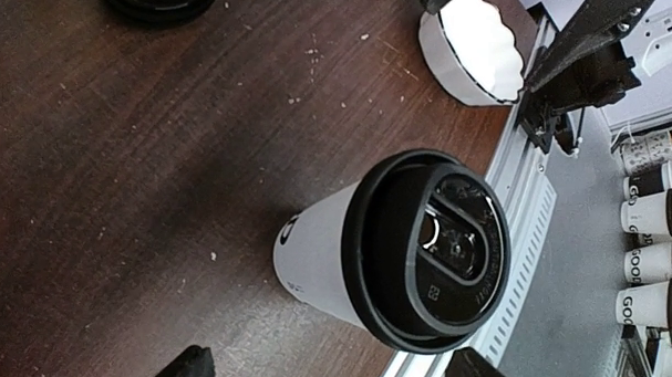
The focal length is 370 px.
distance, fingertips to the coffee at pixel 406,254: 4.6 cm.
